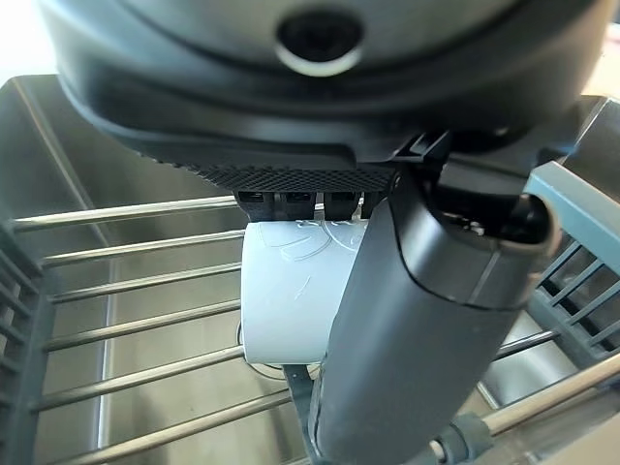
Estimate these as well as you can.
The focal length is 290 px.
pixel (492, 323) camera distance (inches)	3
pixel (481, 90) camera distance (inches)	2
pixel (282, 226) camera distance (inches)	5
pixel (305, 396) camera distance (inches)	5
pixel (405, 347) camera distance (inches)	3
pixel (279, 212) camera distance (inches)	5
